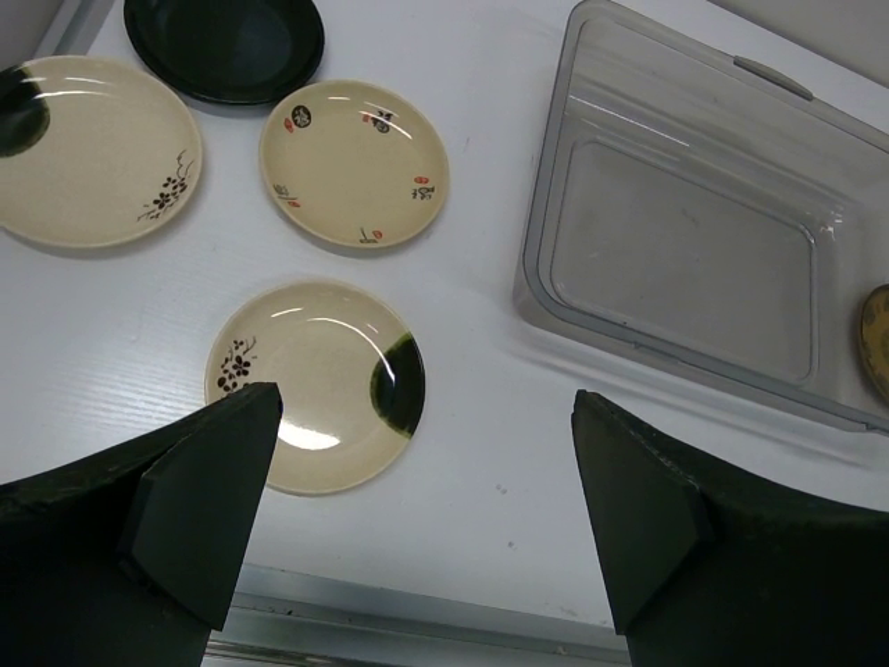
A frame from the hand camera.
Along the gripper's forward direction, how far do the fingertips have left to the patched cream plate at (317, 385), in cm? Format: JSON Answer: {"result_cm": 14.3}
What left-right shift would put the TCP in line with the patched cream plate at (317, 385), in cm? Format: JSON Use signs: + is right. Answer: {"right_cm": -8.7}
